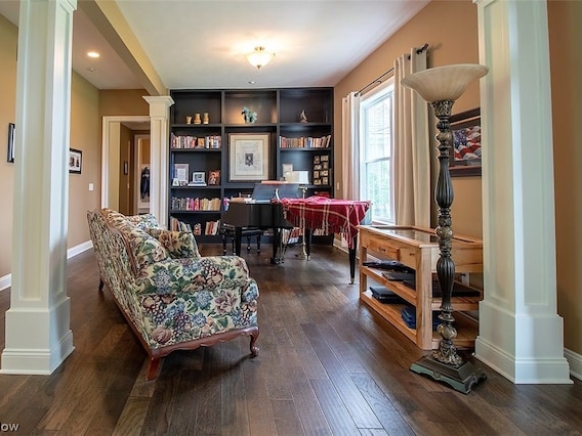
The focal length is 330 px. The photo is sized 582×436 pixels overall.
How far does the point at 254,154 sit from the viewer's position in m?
6.08

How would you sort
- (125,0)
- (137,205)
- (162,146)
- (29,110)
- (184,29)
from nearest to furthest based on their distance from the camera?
1. (29,110)
2. (125,0)
3. (184,29)
4. (162,146)
5. (137,205)

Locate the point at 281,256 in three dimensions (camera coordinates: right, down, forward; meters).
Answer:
(-0.14, 0.56, 4.83)

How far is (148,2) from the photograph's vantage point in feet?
10.2

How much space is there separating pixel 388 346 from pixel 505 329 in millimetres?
658

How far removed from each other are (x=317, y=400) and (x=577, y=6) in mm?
2363

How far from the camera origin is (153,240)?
1.68m

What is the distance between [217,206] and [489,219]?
4.89m

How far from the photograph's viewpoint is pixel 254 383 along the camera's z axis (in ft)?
5.50

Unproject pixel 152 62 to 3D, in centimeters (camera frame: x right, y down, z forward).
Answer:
(-196, -218, 462)

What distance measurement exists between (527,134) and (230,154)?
495 cm

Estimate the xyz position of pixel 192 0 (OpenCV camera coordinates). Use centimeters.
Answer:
(-93, -205, 310)

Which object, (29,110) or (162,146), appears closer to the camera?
(29,110)

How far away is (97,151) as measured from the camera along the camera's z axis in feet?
18.2

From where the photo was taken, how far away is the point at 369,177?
4792mm

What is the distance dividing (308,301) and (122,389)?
1711 millimetres

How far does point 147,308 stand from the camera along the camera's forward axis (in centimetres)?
164

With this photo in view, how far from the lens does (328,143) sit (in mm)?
6031

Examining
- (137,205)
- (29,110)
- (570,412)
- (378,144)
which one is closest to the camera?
(570,412)

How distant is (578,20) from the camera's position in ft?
5.63

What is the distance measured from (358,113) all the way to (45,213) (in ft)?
13.4

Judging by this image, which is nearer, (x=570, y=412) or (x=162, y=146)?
(x=570, y=412)

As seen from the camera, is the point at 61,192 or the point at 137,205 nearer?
the point at 61,192
